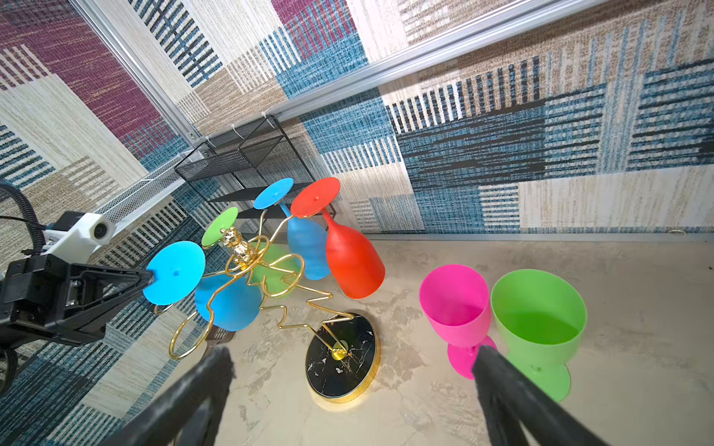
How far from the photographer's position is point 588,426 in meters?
0.302

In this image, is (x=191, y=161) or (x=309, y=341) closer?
(x=309, y=341)

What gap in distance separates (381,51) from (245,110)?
38.8 centimetres

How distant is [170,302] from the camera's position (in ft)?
0.948

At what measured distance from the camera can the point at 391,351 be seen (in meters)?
0.465

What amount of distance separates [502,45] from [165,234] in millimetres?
905

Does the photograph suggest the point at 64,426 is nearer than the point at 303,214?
No

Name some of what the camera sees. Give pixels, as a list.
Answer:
- pink glass (456, 301)
- gold wire wine glass rack (339, 359)
- green glass (538, 309)

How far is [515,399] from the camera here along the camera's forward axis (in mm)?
72

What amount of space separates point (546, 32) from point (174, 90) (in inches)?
33.35

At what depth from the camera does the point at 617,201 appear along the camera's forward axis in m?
0.433

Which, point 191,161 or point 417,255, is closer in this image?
point 417,255

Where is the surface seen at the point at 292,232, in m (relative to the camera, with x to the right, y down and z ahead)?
(-0.107, 0.020, 0.444)

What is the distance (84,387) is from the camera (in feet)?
1.979

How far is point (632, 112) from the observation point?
35.4 centimetres

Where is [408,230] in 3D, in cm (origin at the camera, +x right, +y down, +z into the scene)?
(15.2, 2.6, 69.2)

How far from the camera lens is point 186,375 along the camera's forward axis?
0.251 ft

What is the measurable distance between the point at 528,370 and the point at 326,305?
40.6cm
